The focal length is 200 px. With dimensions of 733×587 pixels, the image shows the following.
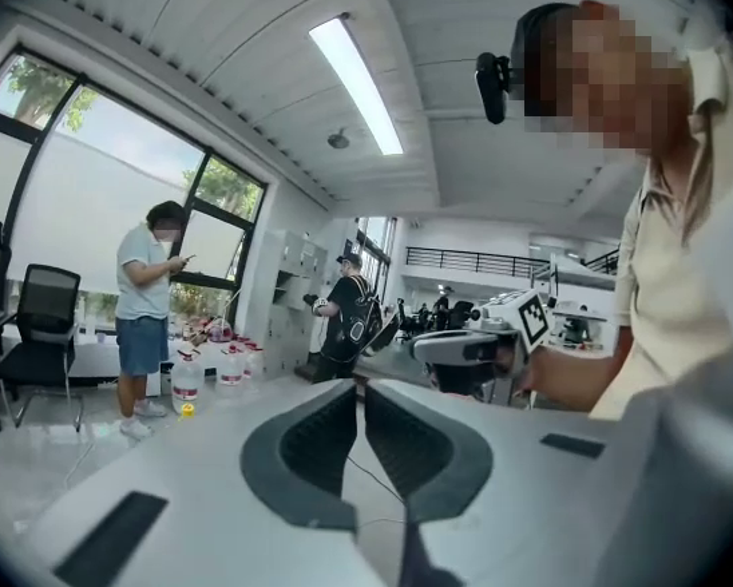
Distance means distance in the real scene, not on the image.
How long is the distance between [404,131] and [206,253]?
8.544 feet

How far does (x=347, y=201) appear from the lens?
3301 mm

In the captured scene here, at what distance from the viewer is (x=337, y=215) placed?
337.4 centimetres

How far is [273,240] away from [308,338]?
4.798ft

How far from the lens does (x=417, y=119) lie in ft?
4.211

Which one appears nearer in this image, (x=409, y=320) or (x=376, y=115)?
(x=376, y=115)

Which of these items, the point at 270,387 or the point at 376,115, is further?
the point at 270,387

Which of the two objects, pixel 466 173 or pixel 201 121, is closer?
pixel 201 121

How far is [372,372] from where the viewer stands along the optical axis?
269.8 centimetres

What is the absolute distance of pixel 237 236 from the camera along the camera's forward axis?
7.602 ft

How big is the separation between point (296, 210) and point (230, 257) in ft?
3.839

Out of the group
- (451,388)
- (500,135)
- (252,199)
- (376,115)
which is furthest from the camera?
(252,199)

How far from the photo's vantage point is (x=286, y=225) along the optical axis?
8.741 feet

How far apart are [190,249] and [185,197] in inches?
23.69

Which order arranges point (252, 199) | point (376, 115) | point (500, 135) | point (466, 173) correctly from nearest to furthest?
point (376, 115)
point (500, 135)
point (466, 173)
point (252, 199)

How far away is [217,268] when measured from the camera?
2.161 m

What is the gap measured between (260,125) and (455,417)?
2.804m

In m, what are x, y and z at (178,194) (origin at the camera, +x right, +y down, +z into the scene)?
(-2.053, -1.054, 1.532)

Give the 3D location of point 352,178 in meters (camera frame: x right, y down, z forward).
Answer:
(-0.193, -1.666, 2.637)

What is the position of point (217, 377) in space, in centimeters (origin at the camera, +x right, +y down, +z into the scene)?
(-144.8, 85.7, 163.0)

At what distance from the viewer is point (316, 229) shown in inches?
127.97

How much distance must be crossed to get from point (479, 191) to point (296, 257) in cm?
257.3

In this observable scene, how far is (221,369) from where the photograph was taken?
1.618 m
